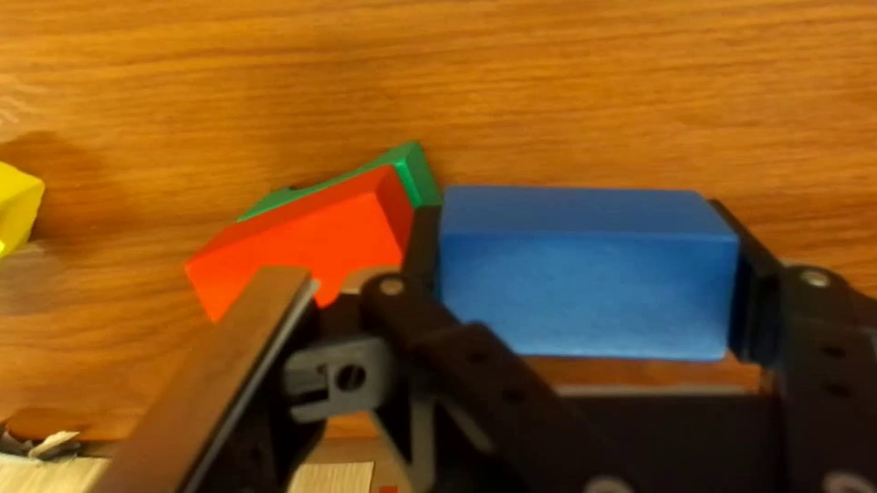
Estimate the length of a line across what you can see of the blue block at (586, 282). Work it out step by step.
Actual size ≈ 3.9 cm
Opposite edges: (584, 356), (590, 189)
Size in pixels = √((590 - 584)² + (356 - 189)²) = 167 px
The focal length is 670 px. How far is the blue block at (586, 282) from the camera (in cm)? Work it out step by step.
Depth = focal length × actual size / size in pixels = 670 × 3.9 / 167 = 15.6 cm
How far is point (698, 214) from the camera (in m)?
0.151
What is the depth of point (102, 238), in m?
0.257
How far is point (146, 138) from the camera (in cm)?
24.4
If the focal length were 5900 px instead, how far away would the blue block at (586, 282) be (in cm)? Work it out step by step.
Depth = focal length × actual size / size in pixels = 5900 × 3.9 / 167 = 137.8 cm
